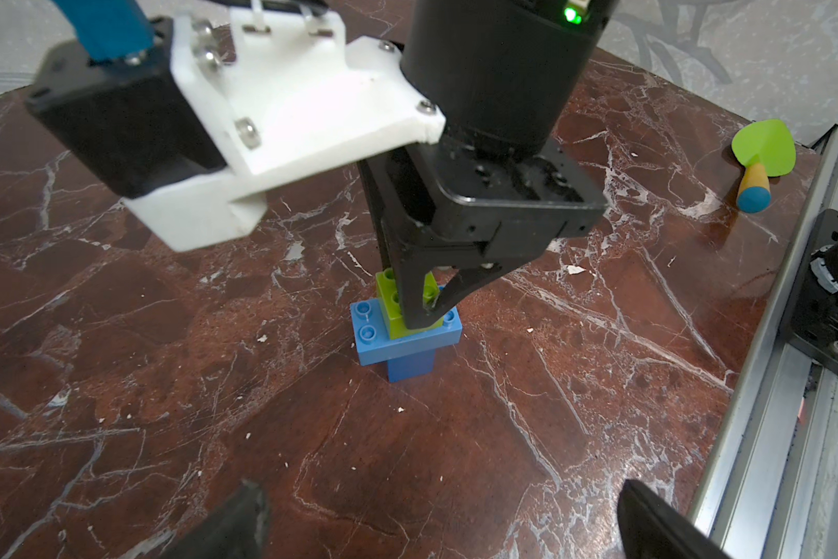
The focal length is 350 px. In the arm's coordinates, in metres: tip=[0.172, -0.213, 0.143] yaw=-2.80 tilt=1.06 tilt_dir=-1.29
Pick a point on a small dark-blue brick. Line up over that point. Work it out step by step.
Small dark-blue brick: at (410, 365)
Where the gripper would land: (420, 526)
Error right in the picture: about -0.010 m
Error up in the picture: about 0.088 m
Picture right, in the arm's axes = (cos(yaw), sin(yaw)) = (cos(-2.80), sin(-2.80)) = (-0.942, -0.335)
Picture up, in the arm's axes = (-sin(yaw), cos(yaw)) = (0.335, -0.942)
Move = error right * picture right + error up * picture up = -0.010 * (-0.942, -0.335) + 0.088 * (0.335, -0.942) = (0.039, -0.080) m
New position = tip + move = (0.172, -0.213) + (0.039, -0.080) = (0.211, -0.293) m
Distance to move = sqrt(0.039^2 + (-0.080)^2) = 0.089 m
Already lined up (within 0.02 m)? 0.089 >= 0.02, so no
